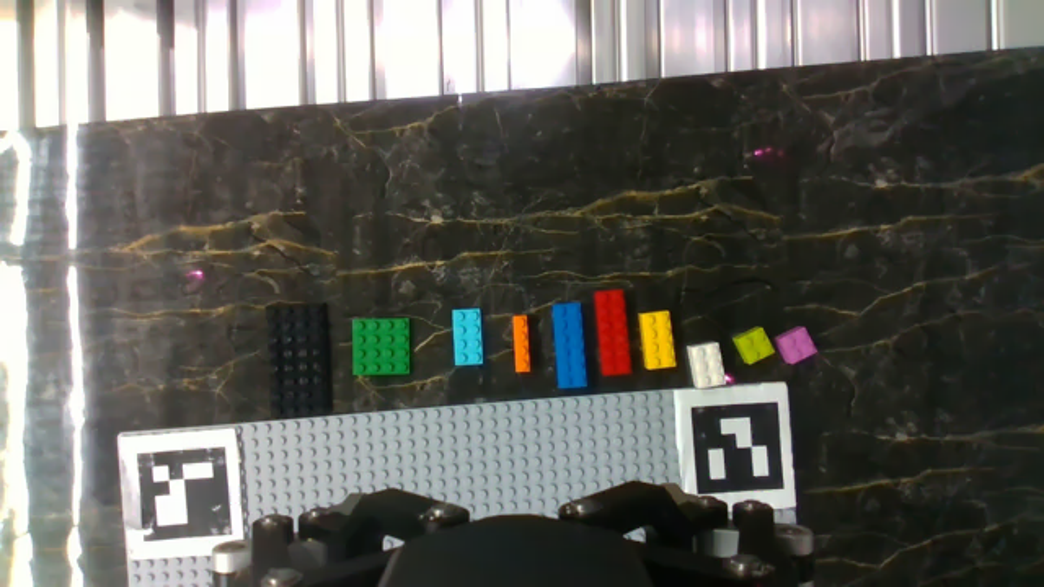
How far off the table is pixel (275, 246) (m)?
0.000
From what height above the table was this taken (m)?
0.424
